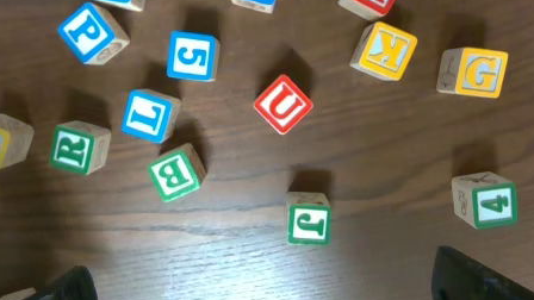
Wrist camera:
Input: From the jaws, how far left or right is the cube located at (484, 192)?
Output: 16.1 centimetres to the right
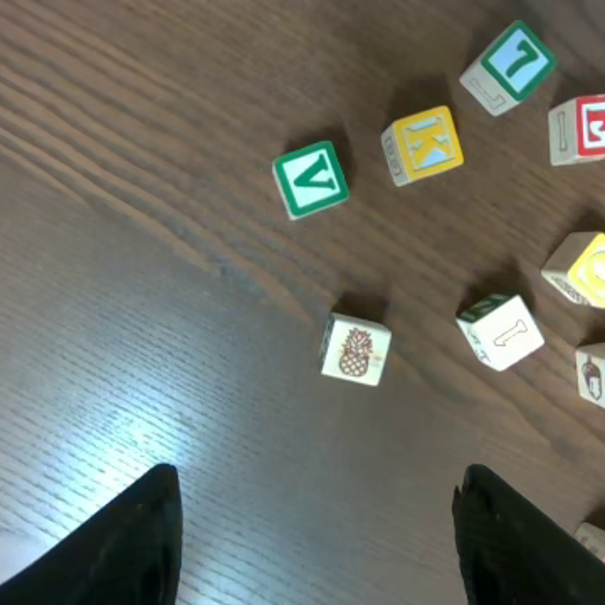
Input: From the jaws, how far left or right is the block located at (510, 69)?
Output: 9.8 centimetres to the right
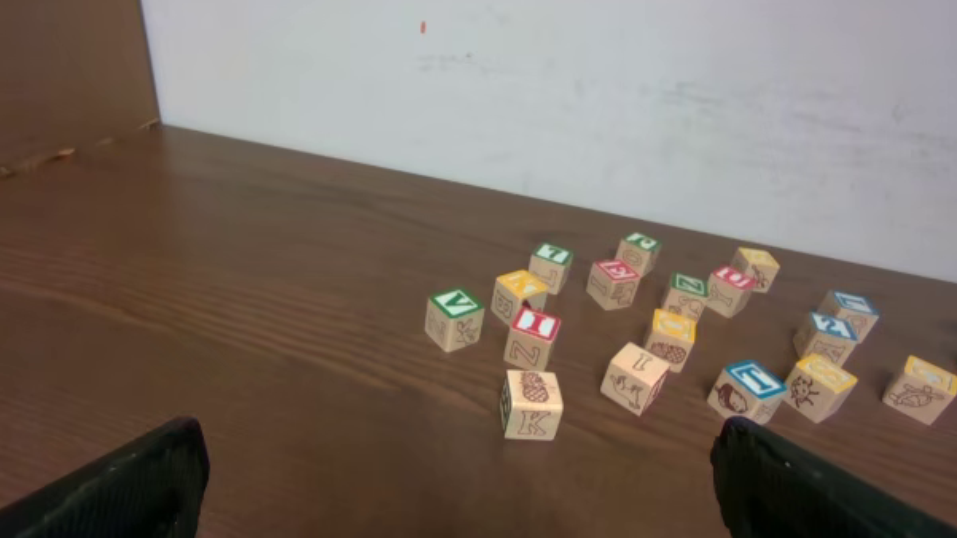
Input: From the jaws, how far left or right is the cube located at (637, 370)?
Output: 11.6 centimetres to the right
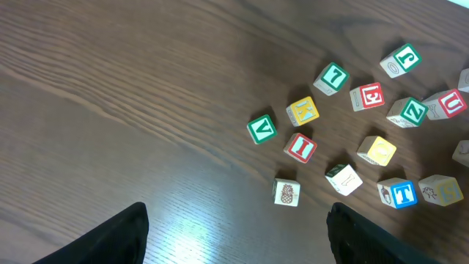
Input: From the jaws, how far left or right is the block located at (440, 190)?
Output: 26.8 centimetres to the right
